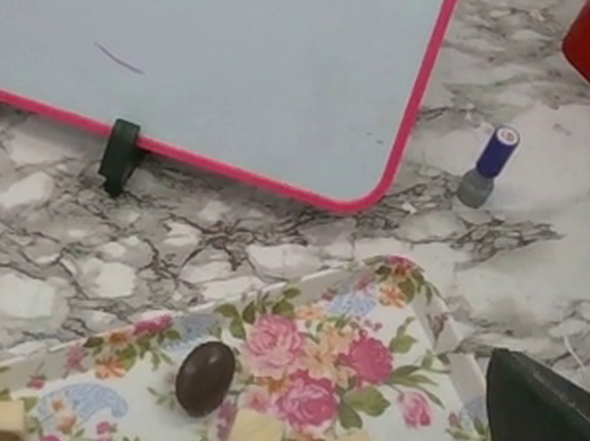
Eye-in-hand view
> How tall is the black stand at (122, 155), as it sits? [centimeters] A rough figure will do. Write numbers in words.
four centimetres
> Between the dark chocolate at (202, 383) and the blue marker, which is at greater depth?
the blue marker
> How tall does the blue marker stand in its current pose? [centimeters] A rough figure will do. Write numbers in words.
five centimetres
